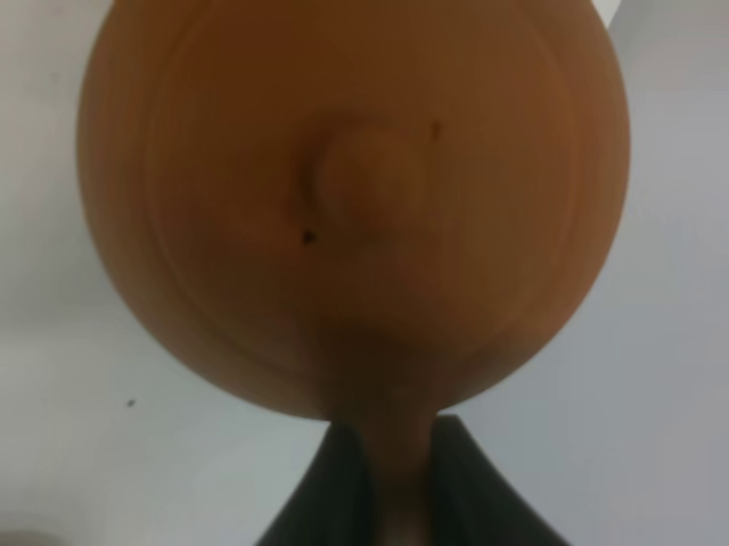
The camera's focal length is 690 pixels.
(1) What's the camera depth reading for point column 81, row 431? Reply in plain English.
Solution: The distance between the lens and point column 81, row 431 is 22.5 centimetres.
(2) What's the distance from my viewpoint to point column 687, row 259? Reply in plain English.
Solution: The distance from the camera to point column 687, row 259 is 41.8 centimetres.
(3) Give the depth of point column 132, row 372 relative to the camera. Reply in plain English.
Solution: From where the picture was taken, point column 132, row 372 is about 22.7 centimetres away.
